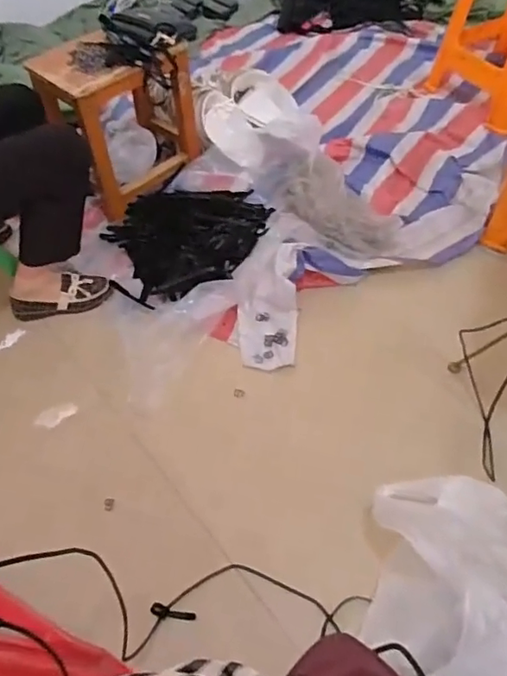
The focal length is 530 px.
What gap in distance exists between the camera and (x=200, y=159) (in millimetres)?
1358

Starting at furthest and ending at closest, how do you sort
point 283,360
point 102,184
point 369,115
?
point 369,115 > point 102,184 > point 283,360

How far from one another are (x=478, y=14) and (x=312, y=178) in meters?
1.06

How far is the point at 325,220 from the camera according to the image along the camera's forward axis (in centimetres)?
125.2

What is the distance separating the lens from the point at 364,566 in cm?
95.9

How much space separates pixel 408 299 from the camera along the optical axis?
120.0 centimetres

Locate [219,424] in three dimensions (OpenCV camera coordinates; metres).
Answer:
(-0.066, 0.163, 1.010)

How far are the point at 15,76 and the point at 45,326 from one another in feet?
4.00

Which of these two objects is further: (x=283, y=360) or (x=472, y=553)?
(x=283, y=360)

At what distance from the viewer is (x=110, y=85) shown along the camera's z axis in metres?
1.07

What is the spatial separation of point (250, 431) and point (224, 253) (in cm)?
44.0

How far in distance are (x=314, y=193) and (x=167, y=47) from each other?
0.47 metres

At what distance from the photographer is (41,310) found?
1.12 metres

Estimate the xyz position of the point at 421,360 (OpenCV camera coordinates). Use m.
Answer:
(0.343, 0.044, 1.106)

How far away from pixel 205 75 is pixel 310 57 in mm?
497

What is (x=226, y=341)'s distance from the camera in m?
1.15

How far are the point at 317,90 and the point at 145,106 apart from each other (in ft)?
2.15

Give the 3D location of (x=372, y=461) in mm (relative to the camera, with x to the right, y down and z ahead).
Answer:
(221, 229, 1009)

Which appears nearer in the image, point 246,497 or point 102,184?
point 246,497

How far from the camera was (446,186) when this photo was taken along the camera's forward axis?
140.4cm

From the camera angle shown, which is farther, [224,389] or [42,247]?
[42,247]

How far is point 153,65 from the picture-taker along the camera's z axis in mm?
1150

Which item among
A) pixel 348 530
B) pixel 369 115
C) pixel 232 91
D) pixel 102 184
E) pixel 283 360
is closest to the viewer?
pixel 348 530
